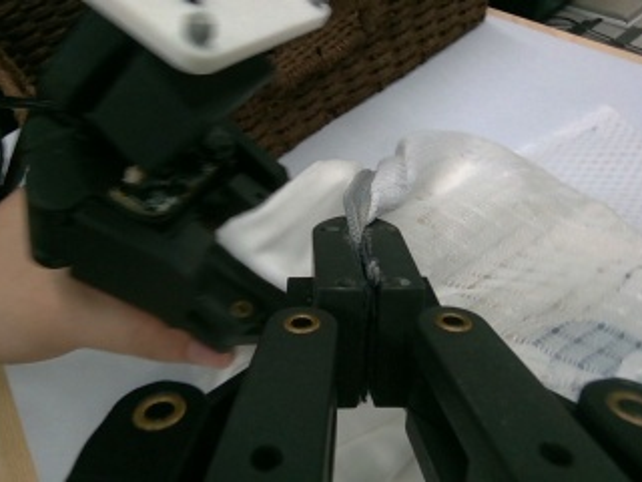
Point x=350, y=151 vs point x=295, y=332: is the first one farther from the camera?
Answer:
Yes.
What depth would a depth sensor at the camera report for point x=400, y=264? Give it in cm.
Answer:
8.7 cm.
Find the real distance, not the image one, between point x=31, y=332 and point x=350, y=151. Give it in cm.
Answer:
25.1 cm.
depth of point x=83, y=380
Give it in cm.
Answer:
27.7 cm.
